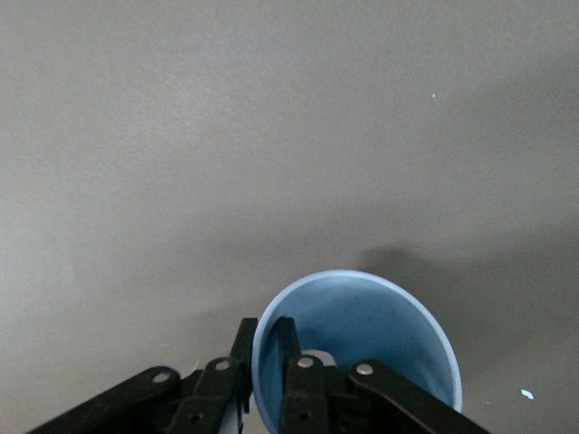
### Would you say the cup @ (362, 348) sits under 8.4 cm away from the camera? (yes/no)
no

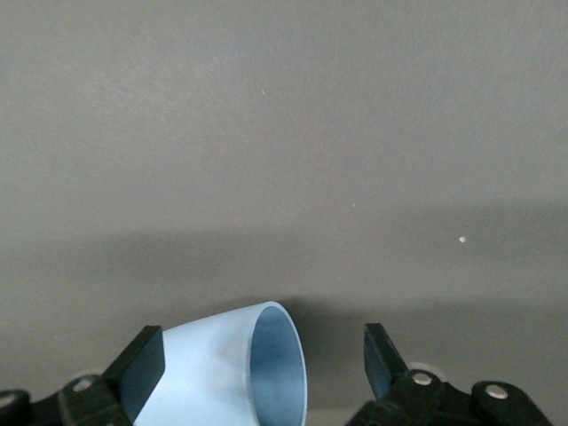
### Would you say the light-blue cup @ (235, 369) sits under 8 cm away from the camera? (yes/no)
no

